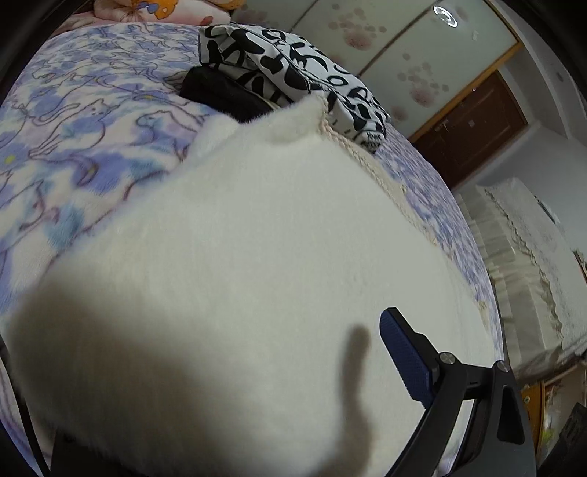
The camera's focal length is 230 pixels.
Q: distance between the garment located at 238,257 and the surface at 255,324? No need to be exact.
35 mm
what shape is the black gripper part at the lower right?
it's an angled, jointed shape with a narrow rounded tip.
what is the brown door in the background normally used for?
getting in and out of a room
Okay, the surface at 167,168 versus the garment located at 238,257: which one's closer to the camera?
The garment located at 238,257 is nearer the lens.
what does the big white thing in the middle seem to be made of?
it looks like it's made of soft fabric.
So how far away from us is the surface at 329,311 in this picture? No need to be exact.
The surface at 329,311 sits about 127 mm away.
